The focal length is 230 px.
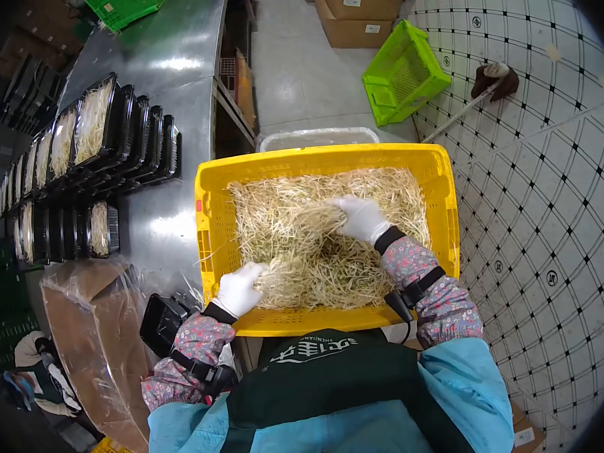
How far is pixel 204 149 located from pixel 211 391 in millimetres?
570

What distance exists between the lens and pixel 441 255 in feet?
1.578

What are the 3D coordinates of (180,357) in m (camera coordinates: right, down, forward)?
(-0.214, 0.235, 0.325)

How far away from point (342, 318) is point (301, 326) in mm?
99

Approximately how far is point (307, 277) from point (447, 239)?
369mm

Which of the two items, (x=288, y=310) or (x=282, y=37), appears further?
(x=282, y=37)

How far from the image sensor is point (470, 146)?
833 mm

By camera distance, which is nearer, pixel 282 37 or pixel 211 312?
pixel 211 312

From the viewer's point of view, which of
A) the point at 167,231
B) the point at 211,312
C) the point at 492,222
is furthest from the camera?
the point at 492,222

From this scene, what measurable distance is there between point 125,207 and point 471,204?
1.438 m

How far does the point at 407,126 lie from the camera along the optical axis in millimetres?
1318

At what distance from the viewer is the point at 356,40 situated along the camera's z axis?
1.208m

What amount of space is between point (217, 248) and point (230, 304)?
0.140m

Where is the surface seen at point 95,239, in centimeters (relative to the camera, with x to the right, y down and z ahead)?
(-64.2, 4.4, 51.0)

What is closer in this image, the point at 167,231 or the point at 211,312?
the point at 211,312

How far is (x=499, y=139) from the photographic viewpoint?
0.614m

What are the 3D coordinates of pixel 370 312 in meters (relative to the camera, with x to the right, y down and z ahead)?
(0.166, 0.206, 0.517)

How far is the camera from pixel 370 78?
4.340 ft

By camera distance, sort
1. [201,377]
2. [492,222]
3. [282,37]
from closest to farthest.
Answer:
1. [201,377]
2. [492,222]
3. [282,37]

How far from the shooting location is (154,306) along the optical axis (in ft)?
1.934

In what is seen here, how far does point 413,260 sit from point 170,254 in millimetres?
586

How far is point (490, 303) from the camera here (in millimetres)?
821

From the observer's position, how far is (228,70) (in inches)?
36.78
